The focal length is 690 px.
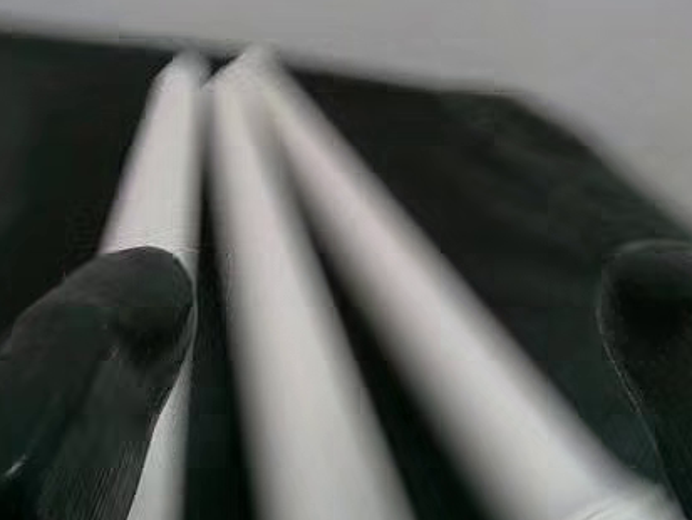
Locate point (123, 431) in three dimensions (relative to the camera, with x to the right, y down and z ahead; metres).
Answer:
(-0.024, 0.019, 0.075)

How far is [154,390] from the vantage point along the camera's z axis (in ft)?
0.285

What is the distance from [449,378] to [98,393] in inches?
6.72

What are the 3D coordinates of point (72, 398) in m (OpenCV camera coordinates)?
(-0.025, 0.013, 0.063)

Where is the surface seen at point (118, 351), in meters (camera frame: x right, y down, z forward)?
(-0.024, 0.009, 0.072)

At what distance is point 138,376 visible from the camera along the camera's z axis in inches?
3.10

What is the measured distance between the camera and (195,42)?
46.8 centimetres

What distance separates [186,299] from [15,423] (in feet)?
0.122

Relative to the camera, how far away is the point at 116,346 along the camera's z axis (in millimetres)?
72

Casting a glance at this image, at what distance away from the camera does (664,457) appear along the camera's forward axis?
0.084 meters

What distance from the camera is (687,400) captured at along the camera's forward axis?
79 millimetres

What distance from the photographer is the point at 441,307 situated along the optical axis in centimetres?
24.7

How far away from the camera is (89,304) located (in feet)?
0.244

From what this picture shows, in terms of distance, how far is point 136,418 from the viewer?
80 millimetres
